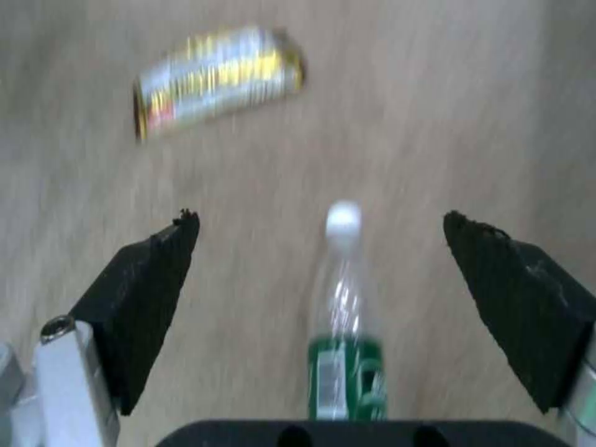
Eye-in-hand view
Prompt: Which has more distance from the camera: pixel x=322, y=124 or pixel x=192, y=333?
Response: Pixel x=322, y=124

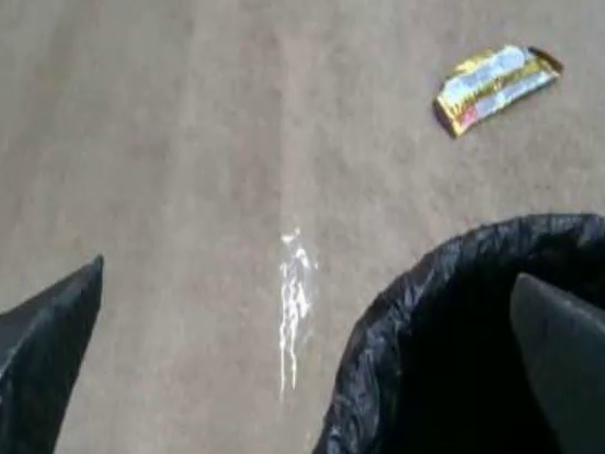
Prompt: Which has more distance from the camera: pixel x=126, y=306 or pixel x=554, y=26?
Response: Pixel x=554, y=26

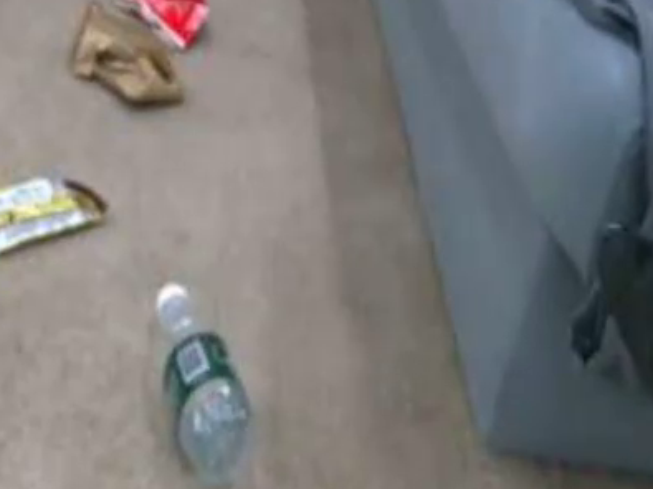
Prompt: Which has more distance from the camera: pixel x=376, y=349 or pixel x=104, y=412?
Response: Pixel x=376, y=349

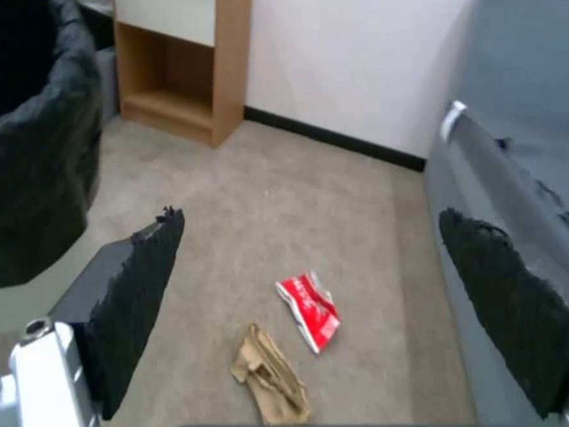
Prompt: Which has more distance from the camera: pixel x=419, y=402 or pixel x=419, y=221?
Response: Pixel x=419, y=221

